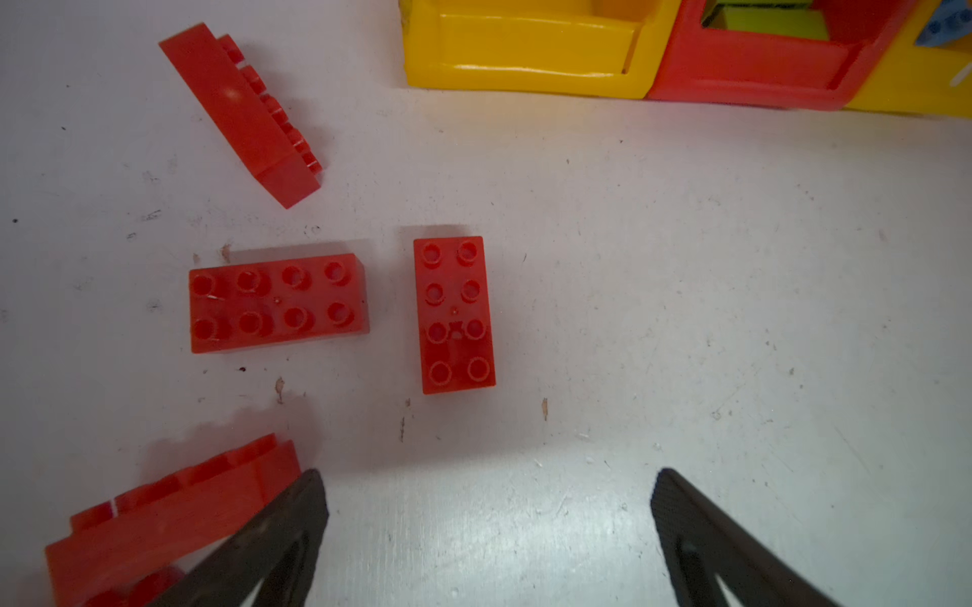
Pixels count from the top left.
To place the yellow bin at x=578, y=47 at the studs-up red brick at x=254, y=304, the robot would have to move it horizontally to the left in the image.
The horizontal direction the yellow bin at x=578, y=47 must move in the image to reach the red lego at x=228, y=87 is left.
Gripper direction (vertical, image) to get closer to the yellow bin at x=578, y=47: up.
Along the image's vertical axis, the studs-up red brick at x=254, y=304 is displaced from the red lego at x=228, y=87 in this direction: down.
